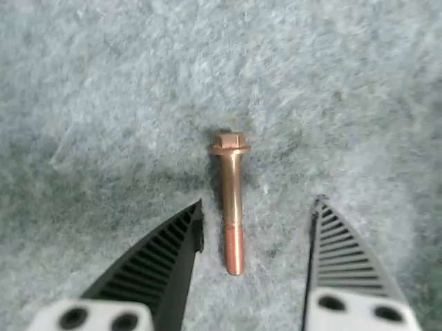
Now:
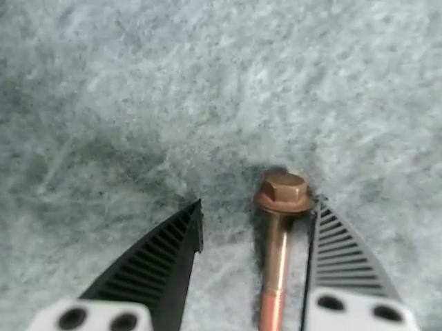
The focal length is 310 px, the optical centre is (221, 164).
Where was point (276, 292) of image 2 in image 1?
[234, 224]
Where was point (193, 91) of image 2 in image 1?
[158, 80]
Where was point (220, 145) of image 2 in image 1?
[180, 117]
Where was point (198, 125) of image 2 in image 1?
[163, 104]
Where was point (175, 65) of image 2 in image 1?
[144, 65]
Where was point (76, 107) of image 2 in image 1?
[77, 100]
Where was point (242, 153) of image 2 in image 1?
[196, 121]
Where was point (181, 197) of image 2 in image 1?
[154, 160]
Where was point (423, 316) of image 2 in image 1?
hidden
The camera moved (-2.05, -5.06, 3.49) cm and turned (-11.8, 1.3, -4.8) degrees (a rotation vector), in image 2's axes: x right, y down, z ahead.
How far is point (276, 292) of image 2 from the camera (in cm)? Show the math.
Same point in image 1: (234, 224)
Lens distortion: small
With the camera's turn undone = (234, 224) rotated by (11.8, -1.3, 4.8) degrees = (224, 160)
Shift in y = 160 - 292 = -132 px
Pixels from centre = 160 - 164 = -4 px
Depth = (focal length · move down - pixels from centre · move ahead) / shift = (310 · (-5.06) - (-4) · 3.49) / (-132) = (-1568.6 - (-13.96)) / (-132) = -1554.64 / (-132) = 11.8 cm
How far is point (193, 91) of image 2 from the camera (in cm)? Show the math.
Same point in image 1: (158, 80)
Lens distortion: small
With the camera's turn undone = (158, 80) rotated by (11.8, -1.3, 4.8) degrees = (156, 0)
Shift in y = 0 - 91 = -91 px
Pixels from centre = 0 - 164 = -164 px
Depth = (focal length · move down - pixels from centre · move ahead) / shift = (310 · (-5.06) - (-164) · 3.49) / (-91) = (-1568.6 - (-572.36)) / (-91) = -996.24 / (-91) = 10.9 cm
